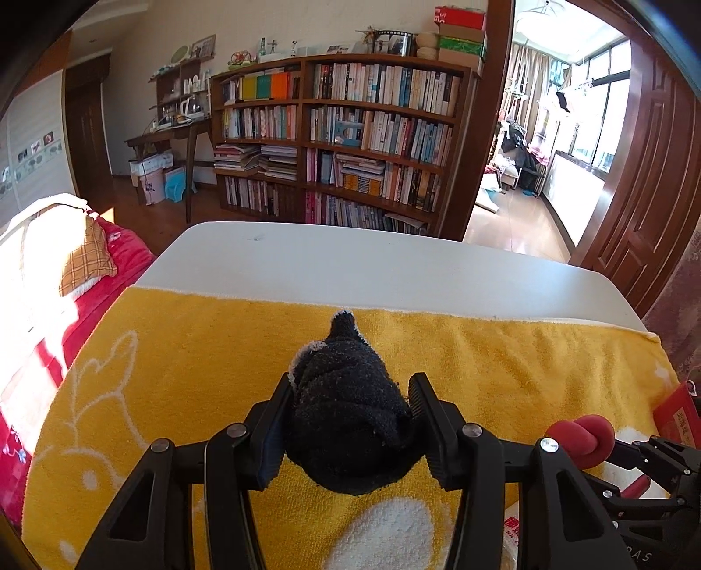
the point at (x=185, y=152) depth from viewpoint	1923 mm
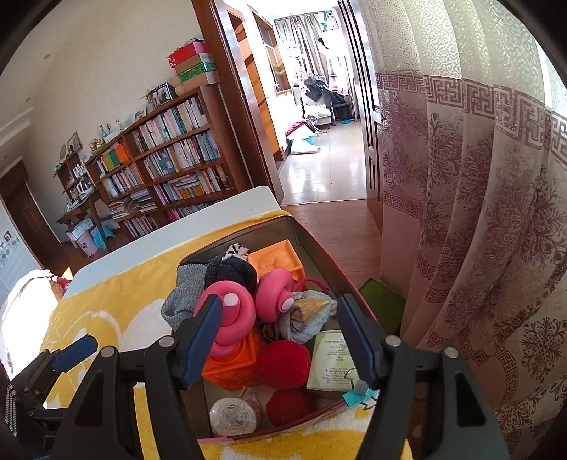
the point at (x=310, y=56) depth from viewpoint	3321 mm
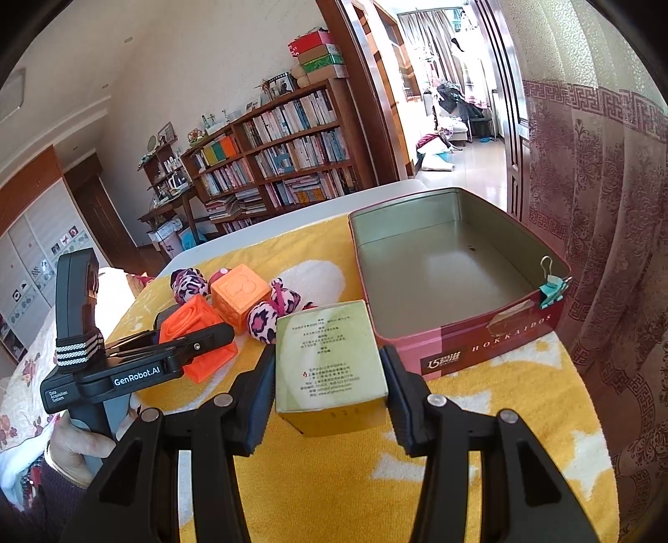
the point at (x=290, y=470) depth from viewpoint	154 mm
